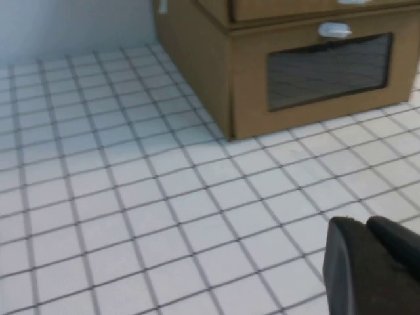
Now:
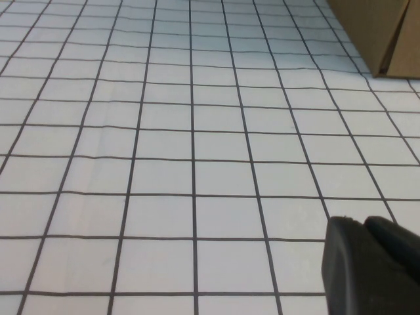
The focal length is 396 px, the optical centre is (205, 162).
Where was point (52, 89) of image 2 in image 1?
out of view
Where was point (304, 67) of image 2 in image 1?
[169, 148]
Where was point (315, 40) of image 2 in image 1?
[173, 113]
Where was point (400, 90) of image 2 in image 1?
[251, 149]
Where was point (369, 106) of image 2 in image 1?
[229, 175]
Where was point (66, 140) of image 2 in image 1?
out of view
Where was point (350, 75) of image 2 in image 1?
[208, 145]
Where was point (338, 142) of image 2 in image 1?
[212, 221]
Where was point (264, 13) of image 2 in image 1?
[123, 93]
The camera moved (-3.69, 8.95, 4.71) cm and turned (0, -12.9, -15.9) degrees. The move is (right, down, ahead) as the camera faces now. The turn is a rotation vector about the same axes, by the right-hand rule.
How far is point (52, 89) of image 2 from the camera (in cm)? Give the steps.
Match in image 1: out of view, so can't triangulate
Depth ≈ 37.0 cm
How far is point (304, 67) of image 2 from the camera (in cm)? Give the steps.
Match in image 1: (169, 148)
Lens distortion: small
Without the rotation = (169, 148) rotated by (0, 12.9, 15.9) degrees = (263, 151)
Shift in y = 151 − 67 = 84 px
Pixels from centre = 151 − 162 = -11 px
Depth = (focal length × move down − pixels from centre × move ahead) / shift = (396 × 8.95 − (-11) × 4.71) / 84 = (3544.2 − (-51.81)) / 84 = 3596.01 / 84 = 42.8 cm
